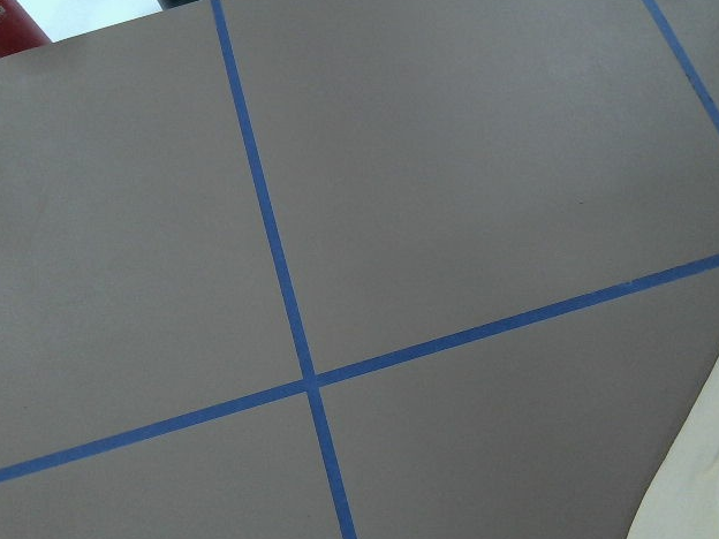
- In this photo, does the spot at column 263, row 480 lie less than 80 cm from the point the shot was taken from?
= yes
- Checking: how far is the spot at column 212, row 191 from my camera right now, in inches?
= 18.8
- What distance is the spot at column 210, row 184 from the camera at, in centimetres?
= 47.9
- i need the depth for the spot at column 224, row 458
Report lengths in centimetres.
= 40.8
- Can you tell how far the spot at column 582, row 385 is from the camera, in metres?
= 0.406
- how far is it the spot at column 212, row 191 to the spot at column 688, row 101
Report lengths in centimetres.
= 42.9
